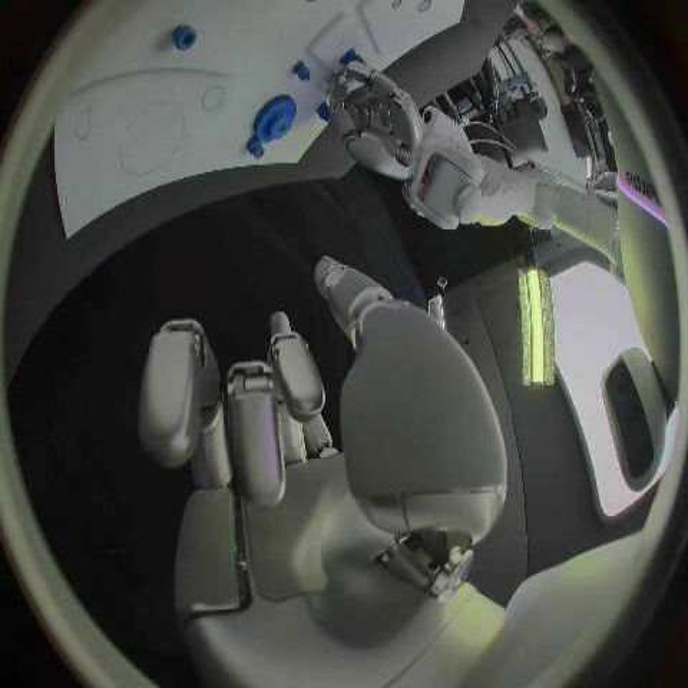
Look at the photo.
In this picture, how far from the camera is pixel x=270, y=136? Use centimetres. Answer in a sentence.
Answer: Pixel x=270, y=136 sits about 18.3 cm away.
